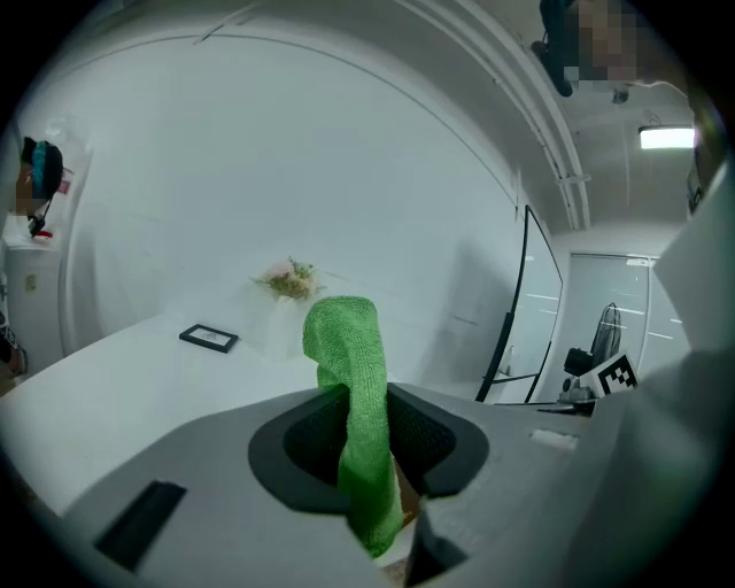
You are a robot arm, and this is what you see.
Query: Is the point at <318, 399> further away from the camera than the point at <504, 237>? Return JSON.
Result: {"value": false}
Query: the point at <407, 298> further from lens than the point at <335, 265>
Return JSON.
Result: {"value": true}
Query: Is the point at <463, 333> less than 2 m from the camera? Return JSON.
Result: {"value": true}
